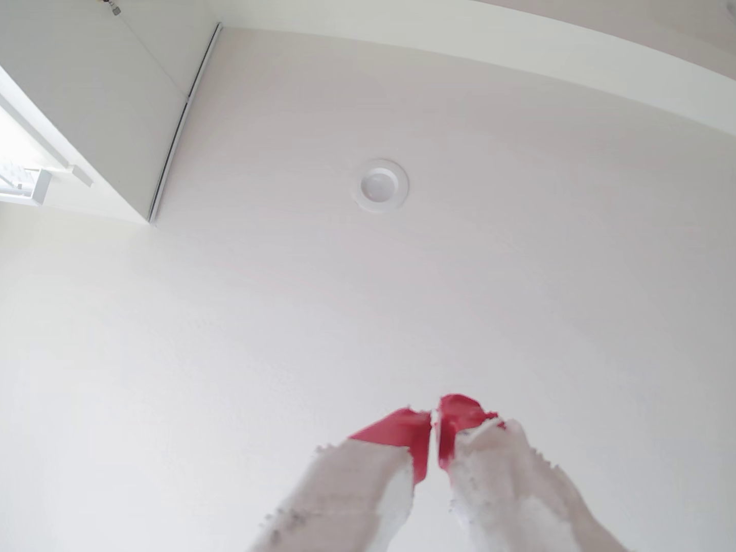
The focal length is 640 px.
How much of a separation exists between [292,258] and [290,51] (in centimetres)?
44.1

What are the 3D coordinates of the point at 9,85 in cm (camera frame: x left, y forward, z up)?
(44.4, 61.7, 23.8)

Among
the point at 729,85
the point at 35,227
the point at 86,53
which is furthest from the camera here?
the point at 35,227

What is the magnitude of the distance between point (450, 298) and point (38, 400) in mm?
835

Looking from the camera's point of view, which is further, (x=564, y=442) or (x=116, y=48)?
(x=564, y=442)

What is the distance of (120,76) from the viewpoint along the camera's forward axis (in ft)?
2.811

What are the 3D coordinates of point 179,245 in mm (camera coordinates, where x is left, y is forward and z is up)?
(353, 1137, 58)

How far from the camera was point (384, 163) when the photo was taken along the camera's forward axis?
115.4cm

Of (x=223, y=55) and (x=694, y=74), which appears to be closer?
(x=694, y=74)

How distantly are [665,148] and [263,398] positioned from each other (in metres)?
0.928

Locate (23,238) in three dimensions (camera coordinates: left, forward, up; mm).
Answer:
(747, 1168, 85)

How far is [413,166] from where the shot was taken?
1.149 metres

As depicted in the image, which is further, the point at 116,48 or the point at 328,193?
the point at 328,193

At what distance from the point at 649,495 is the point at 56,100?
46.00 inches

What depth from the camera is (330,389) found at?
1.068 meters

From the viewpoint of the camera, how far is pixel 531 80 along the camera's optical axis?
3.881 ft

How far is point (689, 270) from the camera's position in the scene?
3.573 feet

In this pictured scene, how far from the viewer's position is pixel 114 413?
107.4cm

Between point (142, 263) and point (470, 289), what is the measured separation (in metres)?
0.611

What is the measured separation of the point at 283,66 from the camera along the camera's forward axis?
3.955ft

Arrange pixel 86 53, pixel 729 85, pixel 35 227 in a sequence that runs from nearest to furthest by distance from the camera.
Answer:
pixel 86 53 → pixel 729 85 → pixel 35 227

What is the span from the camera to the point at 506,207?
1125mm

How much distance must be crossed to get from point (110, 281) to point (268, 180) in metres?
0.365
